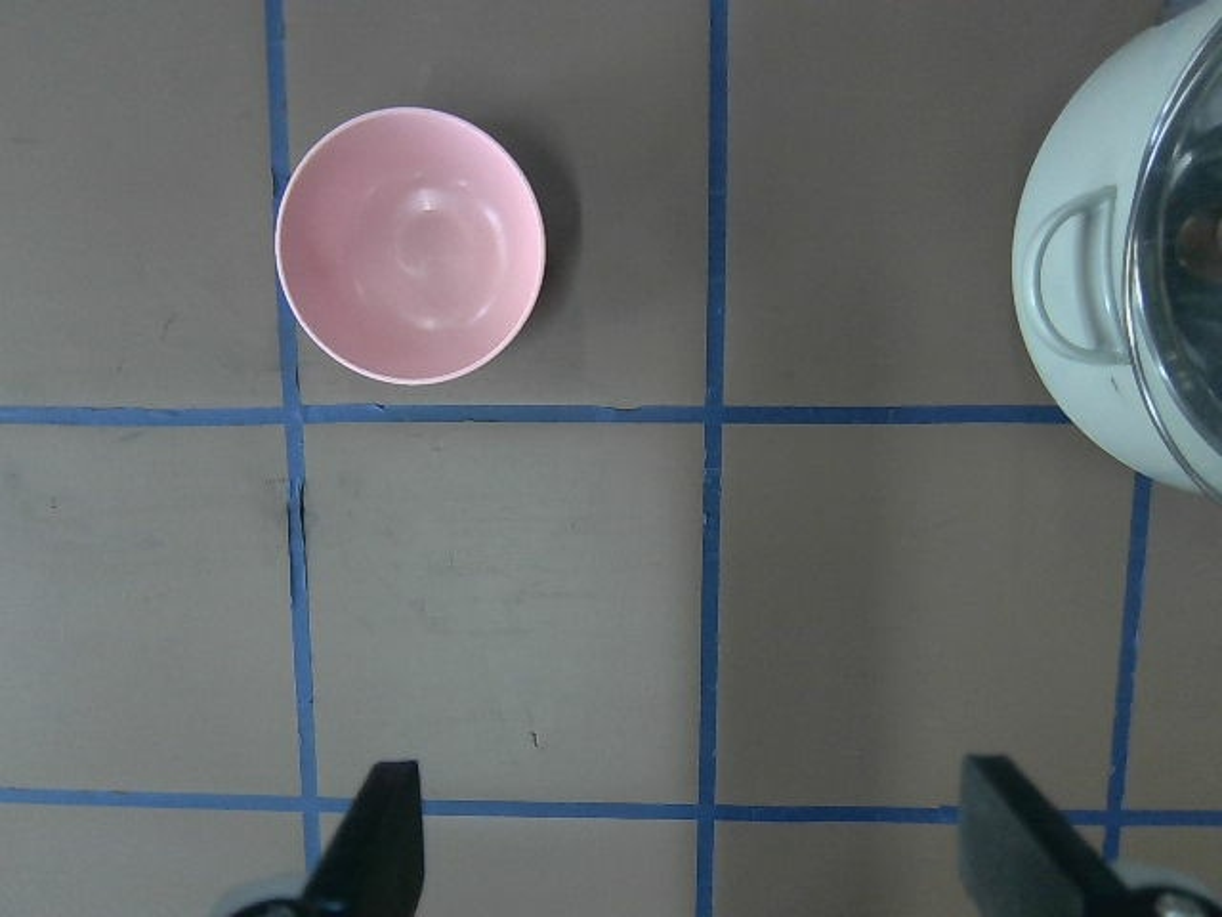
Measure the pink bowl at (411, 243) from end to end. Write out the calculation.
Physical size ≈ 13.4 cm
Edge pixels: (410, 107), (410, 383)
Apparent size = 383 - 107 = 276 px
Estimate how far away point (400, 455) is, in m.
0.51
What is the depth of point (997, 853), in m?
0.13
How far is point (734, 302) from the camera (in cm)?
48.7
